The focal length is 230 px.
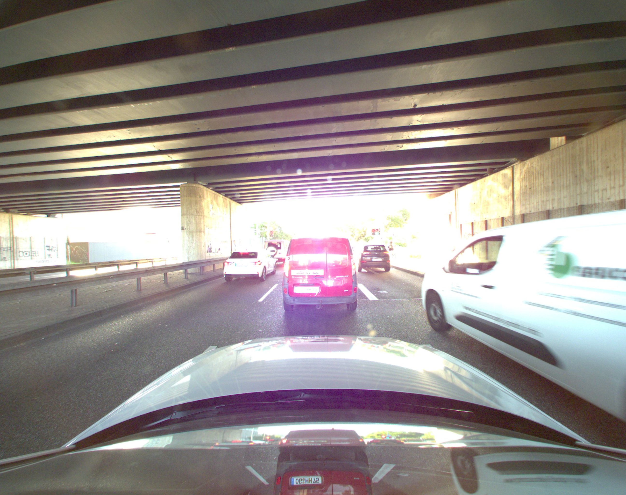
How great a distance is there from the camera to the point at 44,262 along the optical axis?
72.1 ft

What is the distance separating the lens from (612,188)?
6.75m

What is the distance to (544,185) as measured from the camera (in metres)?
8.84

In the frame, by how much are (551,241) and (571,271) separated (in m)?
0.34

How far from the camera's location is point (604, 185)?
6948 millimetres

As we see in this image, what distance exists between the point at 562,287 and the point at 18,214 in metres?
33.9

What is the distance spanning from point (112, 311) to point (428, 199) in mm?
19831

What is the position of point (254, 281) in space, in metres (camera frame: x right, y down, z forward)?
(-2.74, 1.54, 10.17)

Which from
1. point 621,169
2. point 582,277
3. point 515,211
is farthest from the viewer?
point 515,211

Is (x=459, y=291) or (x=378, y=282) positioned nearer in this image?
(x=459, y=291)

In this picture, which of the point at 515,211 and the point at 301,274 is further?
the point at 515,211

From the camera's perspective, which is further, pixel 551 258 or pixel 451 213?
pixel 451 213

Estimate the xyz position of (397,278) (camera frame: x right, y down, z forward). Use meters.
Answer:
(3.54, 1.43, 10.35)

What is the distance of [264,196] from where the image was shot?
17.6 metres

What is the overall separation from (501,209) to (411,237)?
190 ft

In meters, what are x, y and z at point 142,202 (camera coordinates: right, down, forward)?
(-14.56, -3.55, 19.46)

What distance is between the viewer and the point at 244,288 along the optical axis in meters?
8.61

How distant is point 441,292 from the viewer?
3.97m

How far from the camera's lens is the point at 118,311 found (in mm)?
5646

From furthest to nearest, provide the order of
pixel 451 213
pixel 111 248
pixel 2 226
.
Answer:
pixel 111 248 > pixel 2 226 > pixel 451 213

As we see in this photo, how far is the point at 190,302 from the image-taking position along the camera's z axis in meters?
6.48

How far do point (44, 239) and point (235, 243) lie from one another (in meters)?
20.2

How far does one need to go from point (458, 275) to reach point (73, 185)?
20.7 meters
